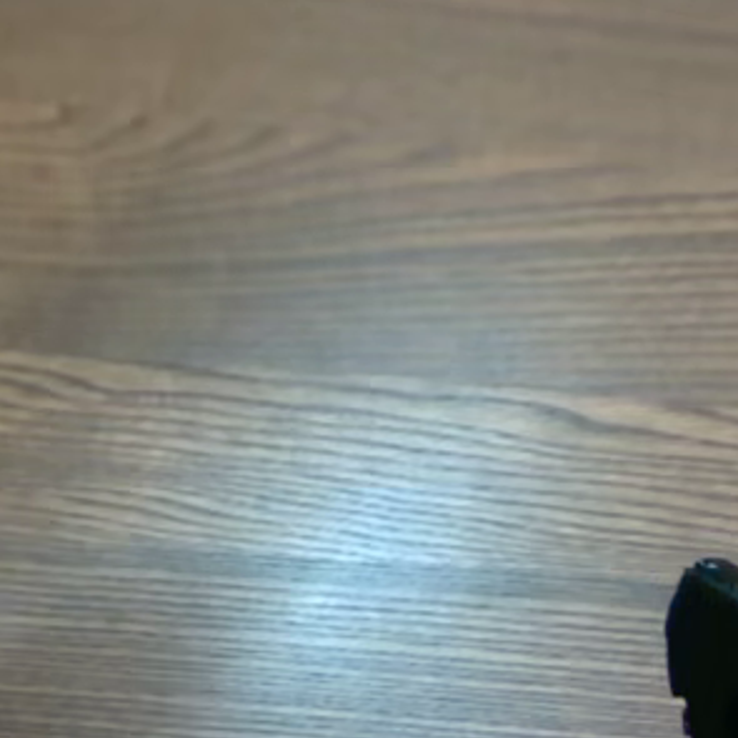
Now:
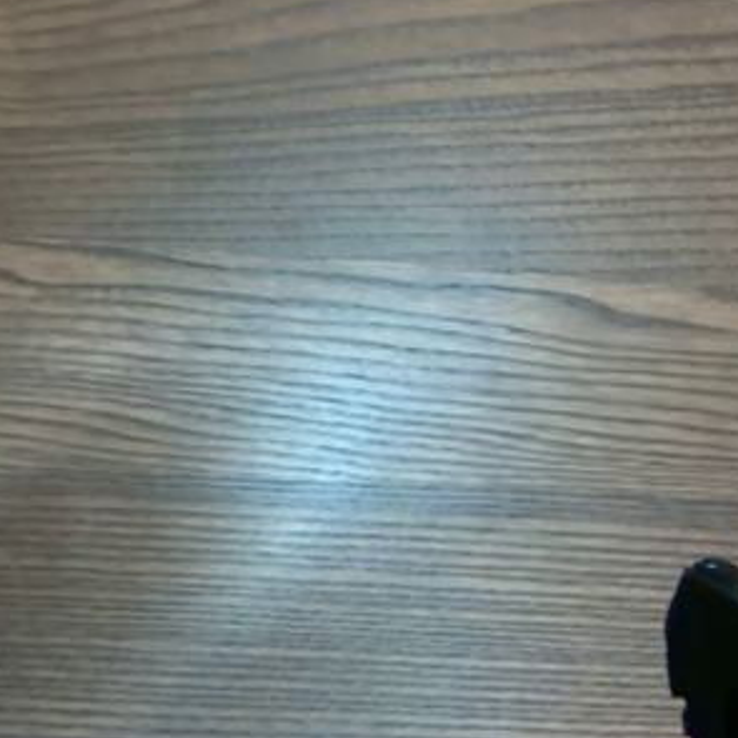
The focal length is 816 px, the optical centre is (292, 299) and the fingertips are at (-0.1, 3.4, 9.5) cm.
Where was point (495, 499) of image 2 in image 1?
[491, 580]
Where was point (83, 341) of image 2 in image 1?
[142, 438]
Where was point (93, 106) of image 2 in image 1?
[156, 250]
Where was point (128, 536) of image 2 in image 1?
[176, 604]
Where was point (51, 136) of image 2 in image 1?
[121, 273]
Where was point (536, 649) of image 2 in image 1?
[531, 716]
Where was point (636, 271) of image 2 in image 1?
[606, 387]
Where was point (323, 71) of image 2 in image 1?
[341, 224]
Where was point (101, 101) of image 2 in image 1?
[162, 246]
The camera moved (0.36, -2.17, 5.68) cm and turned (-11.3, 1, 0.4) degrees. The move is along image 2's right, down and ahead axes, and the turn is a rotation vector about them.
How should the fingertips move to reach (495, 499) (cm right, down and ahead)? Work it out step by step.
In image 1: (491, 580)
Lens distortion: small
Corrected for the turn = (491, 580) rotated by (11.3, -1, -0.4) degrees = (469, 407)
Shift in y = 407 − 499 = -92 px
Pixels from centre = 407 − 299 = 108 px
Depth = (focal length × move down − pixels from centre × move ahead) ÷ shift = (816 × (-2.17) − 108 × 5.68) ÷ (-92) = (-1770.72 − 613.44) ÷ (-92) = -2384.16 ÷ (-92) = 25.9 cm
Right of the camera = (x − centre x) × depth ÷ focal length = (495 − 292) × 25.9 ÷ 816 = 6.4 cm
Down from the camera = (y − centre y) × depth ÷ focal length = (499 − 299) × 25.9 ÷ 816 = 6.3 cm
Offset = (right, down, depth) − fingertips = (6.4, 6.3, 25.9) − (-0.1, 3.4, 9.5) = (6.5, 2.9, 16.4) cm
Is that point where the fingertips would close? no
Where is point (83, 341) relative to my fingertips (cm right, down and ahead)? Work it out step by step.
In image 1: (142, 438)
Lens distortion: small
Corrected for the turn = (142, 438) rotated by (11.3, -1, -0.4) degrees = (130, 277)
Shift in y = 277 − 341 = -64 px
Pixels from centre = 277 − 299 = -22 px
Depth = (focal length × move down − pixels from centre × move ahead) ÷ shift = (816 × (-2.17) − (-22) × 5.68) ÷ (-64) = (-1770.72 − (-124.96)) ÷ (-64) = -1645.76 ÷ (-64) = 25.7 cm
Right of the camera = (x − centre x) × depth ÷ focal length = (83 − 292) × 25.7 ÷ 816 = -6.6 cm
Down from the camera = (y − centre y) × depth ÷ focal length = (341 − 299) × 25.7 ÷ 816 = 1.3 cm
Offset = (right, down, depth) − fingertips = (-6.6, 1.3, 25.7) − (-0.1, 3.4, 9.5) = (-6.5, -2.1, 16.2) cm
Is that point where the fingertips would close? no
